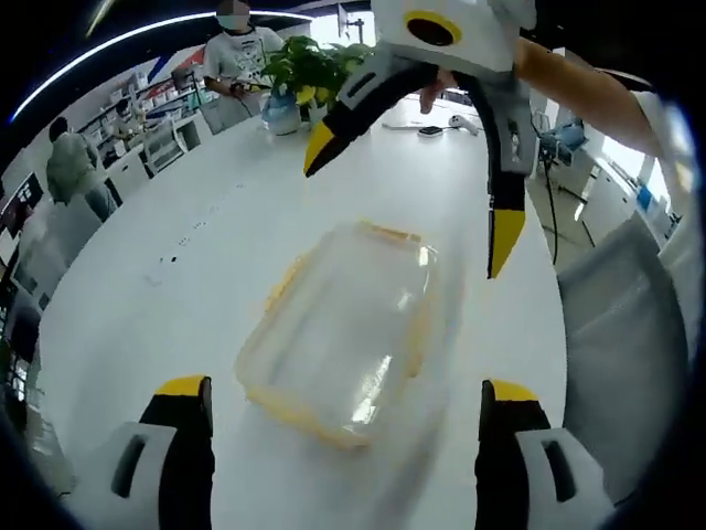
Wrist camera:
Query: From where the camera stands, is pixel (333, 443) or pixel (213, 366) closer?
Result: I'd say pixel (333, 443).
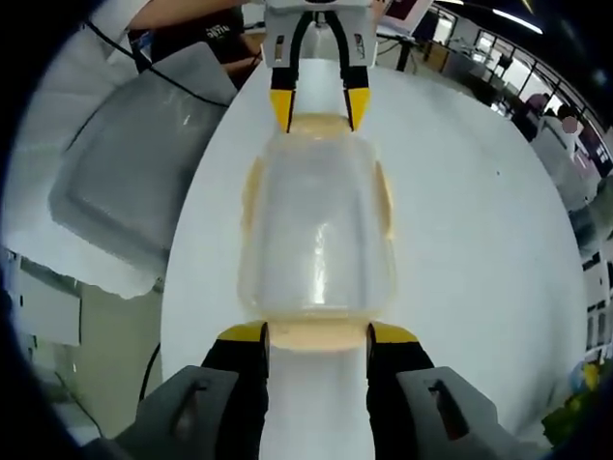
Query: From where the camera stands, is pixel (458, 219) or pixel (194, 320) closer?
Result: I'd say pixel (194, 320).
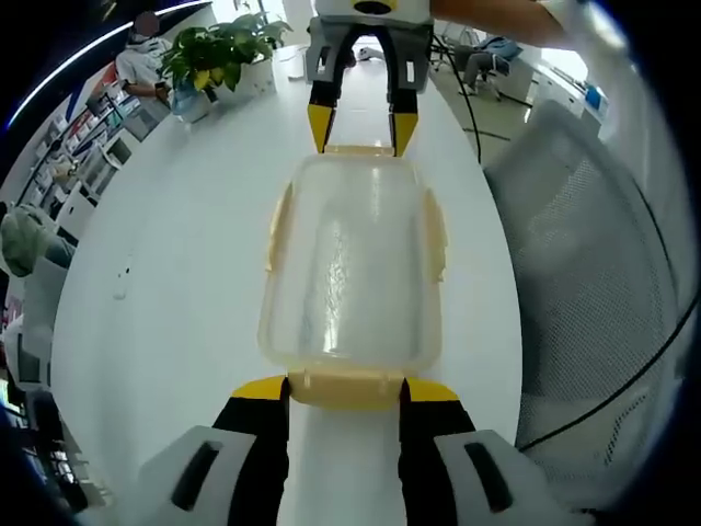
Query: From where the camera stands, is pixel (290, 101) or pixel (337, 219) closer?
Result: I'd say pixel (337, 219).
